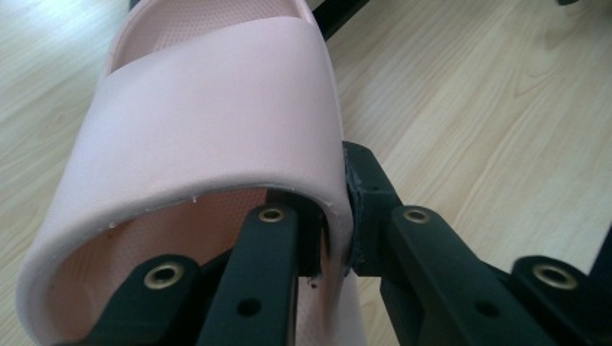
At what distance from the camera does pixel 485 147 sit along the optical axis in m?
0.251

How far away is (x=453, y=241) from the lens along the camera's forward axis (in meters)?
0.068

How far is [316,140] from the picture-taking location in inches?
3.57

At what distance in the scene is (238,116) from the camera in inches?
3.50

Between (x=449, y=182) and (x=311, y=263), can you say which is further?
(x=449, y=182)

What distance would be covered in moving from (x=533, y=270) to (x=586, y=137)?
26.9 centimetres

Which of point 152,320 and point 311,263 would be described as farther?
point 311,263

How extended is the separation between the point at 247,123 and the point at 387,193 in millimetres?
43

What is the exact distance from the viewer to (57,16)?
33.0cm

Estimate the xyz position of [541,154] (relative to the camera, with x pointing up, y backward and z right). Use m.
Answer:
(0.015, -0.247, 0.187)

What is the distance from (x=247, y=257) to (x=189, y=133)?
4.2 cm

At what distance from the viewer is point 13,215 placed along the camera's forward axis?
23.7 centimetres

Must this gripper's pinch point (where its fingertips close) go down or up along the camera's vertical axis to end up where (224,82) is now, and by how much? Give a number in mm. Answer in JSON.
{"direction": "up", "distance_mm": 30}

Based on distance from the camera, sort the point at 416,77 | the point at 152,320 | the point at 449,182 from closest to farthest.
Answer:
the point at 152,320 → the point at 449,182 → the point at 416,77

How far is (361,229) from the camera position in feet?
0.281

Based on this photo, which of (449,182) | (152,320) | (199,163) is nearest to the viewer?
(152,320)

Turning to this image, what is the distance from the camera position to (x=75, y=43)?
31.3cm

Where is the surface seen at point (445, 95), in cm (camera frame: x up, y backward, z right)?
(6.8, -27.4, 12.2)

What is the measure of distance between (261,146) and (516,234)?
218 millimetres

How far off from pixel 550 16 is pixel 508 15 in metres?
0.041

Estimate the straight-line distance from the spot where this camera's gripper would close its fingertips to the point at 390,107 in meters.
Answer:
0.181

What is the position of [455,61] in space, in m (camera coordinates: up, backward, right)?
(0.105, -0.292, 0.140)

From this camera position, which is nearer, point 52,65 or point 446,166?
point 446,166

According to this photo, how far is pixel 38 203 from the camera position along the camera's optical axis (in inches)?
9.46

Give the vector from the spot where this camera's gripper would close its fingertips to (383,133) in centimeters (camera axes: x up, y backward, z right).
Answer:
(3.5, -14.8, 5.4)

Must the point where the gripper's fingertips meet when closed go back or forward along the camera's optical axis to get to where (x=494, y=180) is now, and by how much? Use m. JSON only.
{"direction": "forward", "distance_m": 0.127}

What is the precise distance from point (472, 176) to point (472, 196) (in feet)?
0.056
